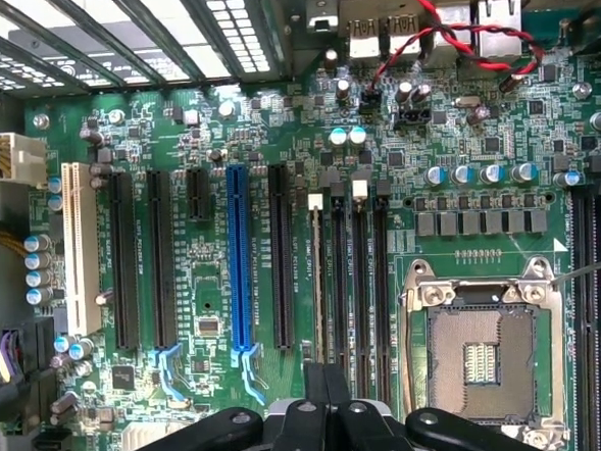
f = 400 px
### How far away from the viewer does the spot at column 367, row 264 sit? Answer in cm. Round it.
20

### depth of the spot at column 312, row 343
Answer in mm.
202

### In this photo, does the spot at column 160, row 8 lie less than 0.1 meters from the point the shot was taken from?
No.

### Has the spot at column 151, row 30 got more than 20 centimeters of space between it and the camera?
No.

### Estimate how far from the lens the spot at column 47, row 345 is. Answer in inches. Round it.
8

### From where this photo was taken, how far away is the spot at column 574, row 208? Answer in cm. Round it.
19

